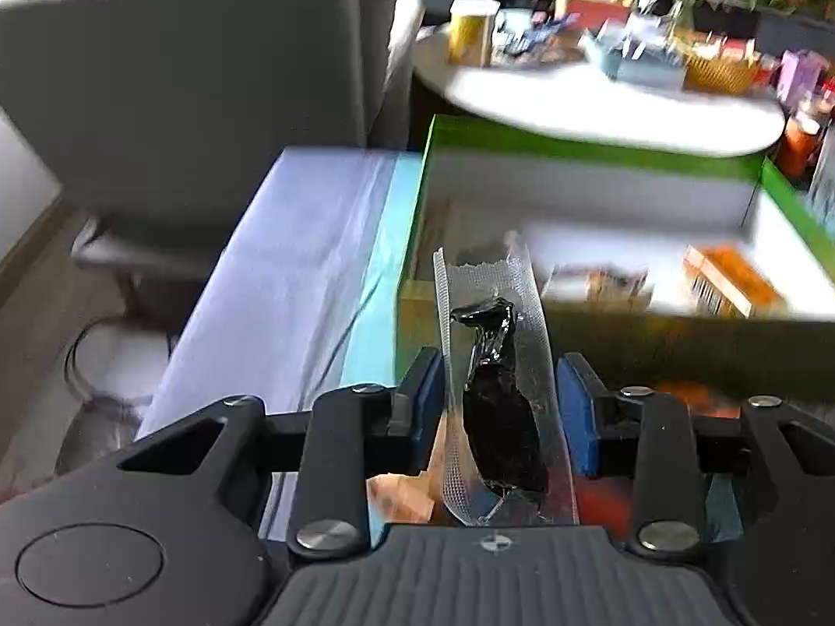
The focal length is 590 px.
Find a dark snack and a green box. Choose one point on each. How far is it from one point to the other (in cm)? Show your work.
Dark snack: pixel (498, 419), depth ≈ 13.4 cm
Green box: pixel (589, 204), depth ≈ 46.6 cm
Gap across the image ≈ 9.9 cm
Depth gap = 46.6 − 13.4 = 33.2 cm
Distance = √(gap across the image² + depth gap²) = √(9.9² + 33.2²) = 34.6 cm
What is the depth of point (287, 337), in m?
0.322
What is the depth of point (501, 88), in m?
0.977
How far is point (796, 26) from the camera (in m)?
2.475
